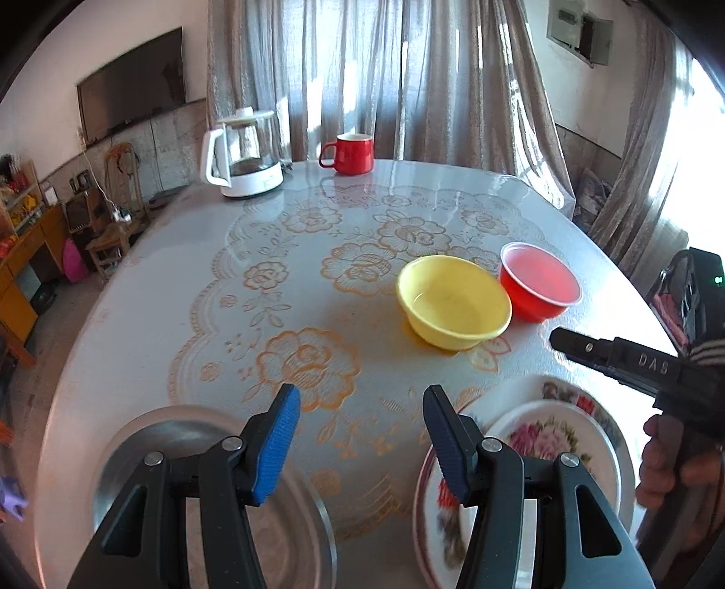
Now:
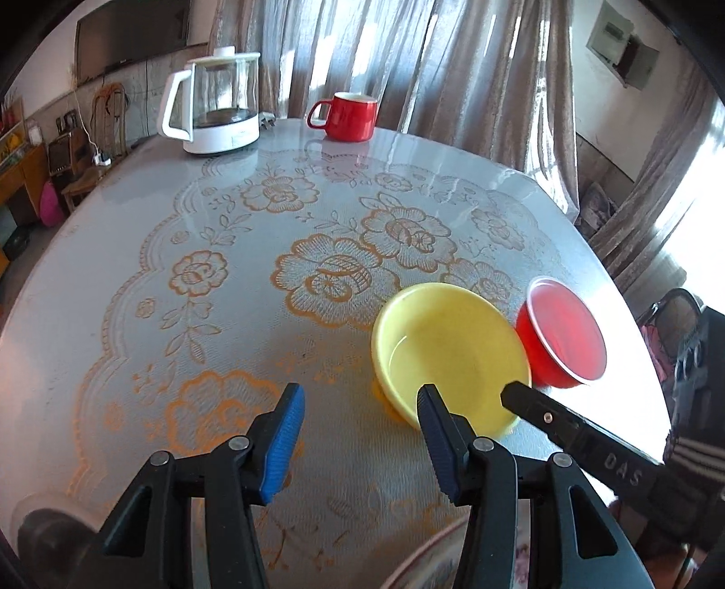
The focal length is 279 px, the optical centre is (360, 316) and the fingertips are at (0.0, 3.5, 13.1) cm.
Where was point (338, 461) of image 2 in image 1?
[386, 376]
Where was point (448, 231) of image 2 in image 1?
[443, 229]
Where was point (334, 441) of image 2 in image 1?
[382, 362]
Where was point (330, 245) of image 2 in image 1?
[357, 249]
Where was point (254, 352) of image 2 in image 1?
[318, 316]
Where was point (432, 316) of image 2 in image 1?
[435, 277]
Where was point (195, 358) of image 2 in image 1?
[275, 325]
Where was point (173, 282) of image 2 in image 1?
[247, 283]
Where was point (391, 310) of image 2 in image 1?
[405, 275]
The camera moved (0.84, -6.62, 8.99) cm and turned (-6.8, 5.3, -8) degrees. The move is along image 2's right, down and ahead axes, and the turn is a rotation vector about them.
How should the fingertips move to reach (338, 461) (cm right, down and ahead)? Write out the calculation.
Match in image 1: (386, 376)
Lens distortion: too large to triangulate
Depth: about 15.4 cm
Right of the camera: about -1.4 cm
Down from the camera: about 8.9 cm
Offset = (right, down, depth) - fingertips = (-1.4, 8.9, 15.4) - (0.0, 3.5, 13.1) = (-1.4, 5.4, 2.3) cm
Between the fingers? no
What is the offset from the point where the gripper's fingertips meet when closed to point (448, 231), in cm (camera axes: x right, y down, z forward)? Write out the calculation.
Match in image 1: (443, 229)
Lens distortion: small
Without the rotation = (443, 229) rotated by (6.8, -5.3, 8) degrees = (432, 205)
Disparity in y = 205 - 231 = -26 px
Pixels from centre = 205 - 316 = -111 px
Depth = (focal length * move down - pixels from centre * move ahead) / disparity = (279 * (-6.62) - (-111) * 8.99) / (-26) = (-1846.98 - (-997.89)) / (-26) = -849.09 / (-26) = 32.7 cm
Right of the camera: about 11.1 cm
Down from the camera: about -10.8 cm
Offset = (right, down, depth) - fingertips = (11.1, -10.8, 32.7) - (0.0, 3.5, 13.1) = (11.1, -14.3, 19.6) cm
Between the fingers? no
